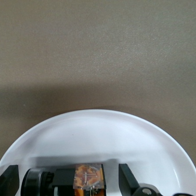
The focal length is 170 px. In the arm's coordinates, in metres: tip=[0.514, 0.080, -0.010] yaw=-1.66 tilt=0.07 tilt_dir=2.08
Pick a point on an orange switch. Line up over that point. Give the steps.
Orange switch: pixel (78, 188)
Going straight down, the gripper lands at: (68, 167)
Gap right in the picture ≈ 0.013 m
Gap up in the picture ≈ 0.003 m
Picture right, in the arm's axes = (cos(yaw), sin(yaw)) = (cos(-1.66), sin(-1.66)) = (-0.089, -0.996)
Picture up, in the arm's axes = (-sin(yaw), cos(yaw)) = (0.996, -0.089)
Move = gap right · picture right + gap up · picture up = 0.013 · (-0.089, -0.996) + 0.003 · (0.996, -0.089) = (0.002, -0.013) m
New position = tip + move = (0.514, 0.080) + (0.002, -0.013) = (0.516, 0.067) m
Distance to move = √(0.002² + (-0.013)²) = 0.013 m
Lined up already (within 0.02 m)? 0.013 < 0.02, so yes
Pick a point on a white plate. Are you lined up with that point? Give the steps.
White plate: pixel (105, 135)
Going straight down, the gripper lands at: (68, 167)
Gap right in the picture ≈ 0.035 m
Gap up in the picture ≈ 0.034 m
Picture right, in the arm's axes = (cos(yaw), sin(yaw)) = (cos(-1.66), sin(-1.66)) = (-0.089, -0.996)
Picture up, in the arm's axes = (-sin(yaw), cos(yaw)) = (0.996, -0.089)
Move = gap right · picture right + gap up · picture up = 0.035 · (-0.089, -0.996) + 0.034 · (0.996, -0.089) = (0.031, -0.038) m
New position = tip + move = (0.514, 0.080) + (0.031, -0.038) = (0.545, 0.042) m
Distance to move = √(0.031² + (-0.038)²) = 0.049 m
Lined up (within 0.02 m)? 0.049 ≥ 0.02, so no
